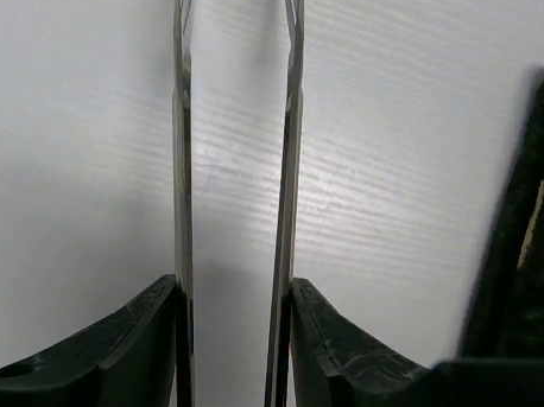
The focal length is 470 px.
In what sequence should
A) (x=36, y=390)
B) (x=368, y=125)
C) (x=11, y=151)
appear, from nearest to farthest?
(x=36, y=390), (x=11, y=151), (x=368, y=125)

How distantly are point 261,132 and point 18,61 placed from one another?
0.104m

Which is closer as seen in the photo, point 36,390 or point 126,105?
point 36,390

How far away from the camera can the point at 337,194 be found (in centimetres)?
20.9

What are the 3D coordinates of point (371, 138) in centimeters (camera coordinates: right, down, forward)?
(4.4, -2.9, 21.2)

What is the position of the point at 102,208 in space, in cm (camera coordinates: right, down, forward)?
(-7.1, 0.2, 19.4)

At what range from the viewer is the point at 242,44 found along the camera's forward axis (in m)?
0.204

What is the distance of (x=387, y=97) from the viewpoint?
0.699 feet

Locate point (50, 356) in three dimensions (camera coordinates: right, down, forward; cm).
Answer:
(-4.0, 2.8, 8.1)

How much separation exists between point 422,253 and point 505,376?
19.0 cm

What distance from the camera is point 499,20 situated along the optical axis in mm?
222

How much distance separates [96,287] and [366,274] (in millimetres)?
118

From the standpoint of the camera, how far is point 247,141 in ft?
0.667

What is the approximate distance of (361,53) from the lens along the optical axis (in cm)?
21.2

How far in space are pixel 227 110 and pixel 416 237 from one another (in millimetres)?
102

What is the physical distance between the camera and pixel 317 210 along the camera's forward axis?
0.207m

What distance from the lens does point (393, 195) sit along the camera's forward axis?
21.3 centimetres

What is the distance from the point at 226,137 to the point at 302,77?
0.138ft

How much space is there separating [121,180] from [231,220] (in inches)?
1.93

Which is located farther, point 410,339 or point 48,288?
point 410,339

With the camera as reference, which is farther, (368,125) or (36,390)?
(368,125)

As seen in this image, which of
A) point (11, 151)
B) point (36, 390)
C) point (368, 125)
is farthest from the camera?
point (368, 125)

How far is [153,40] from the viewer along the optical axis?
0.198m
